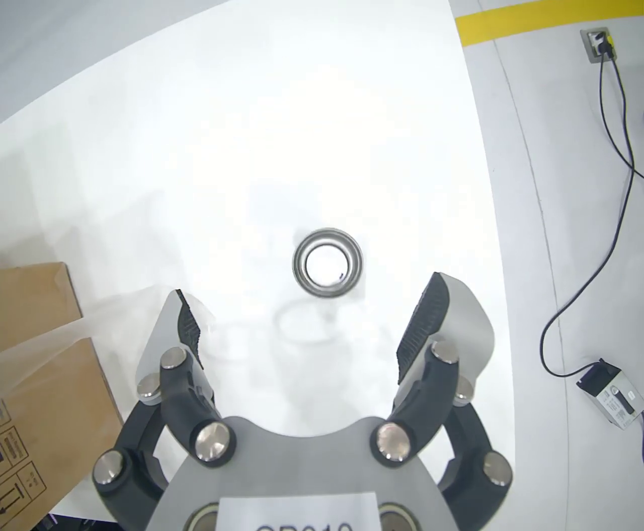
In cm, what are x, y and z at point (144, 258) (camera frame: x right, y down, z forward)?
(-18.6, -1.0, 26.3)

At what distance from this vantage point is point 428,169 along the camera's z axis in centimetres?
22.4

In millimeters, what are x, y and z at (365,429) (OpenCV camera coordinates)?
(12, 40, 60)

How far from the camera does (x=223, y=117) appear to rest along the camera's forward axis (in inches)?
9.13

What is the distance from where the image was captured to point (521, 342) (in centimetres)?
78.4

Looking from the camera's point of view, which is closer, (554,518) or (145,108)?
(145,108)

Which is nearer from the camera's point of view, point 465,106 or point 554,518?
point 465,106

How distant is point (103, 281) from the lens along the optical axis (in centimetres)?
27.2

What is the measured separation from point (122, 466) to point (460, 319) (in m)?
0.10

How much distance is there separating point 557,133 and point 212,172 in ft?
3.43

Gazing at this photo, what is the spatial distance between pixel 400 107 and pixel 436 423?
0.25 metres

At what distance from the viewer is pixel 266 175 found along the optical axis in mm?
238

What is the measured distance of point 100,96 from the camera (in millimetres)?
238

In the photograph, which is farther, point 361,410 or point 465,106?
point 361,410

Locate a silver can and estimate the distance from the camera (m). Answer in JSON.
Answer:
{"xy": [328, 264], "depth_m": 0.246}

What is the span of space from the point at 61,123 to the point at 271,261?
28.4cm

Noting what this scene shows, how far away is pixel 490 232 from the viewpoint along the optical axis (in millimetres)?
228

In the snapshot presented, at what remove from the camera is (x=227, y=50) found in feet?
0.72

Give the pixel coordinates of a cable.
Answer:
(633, 169)
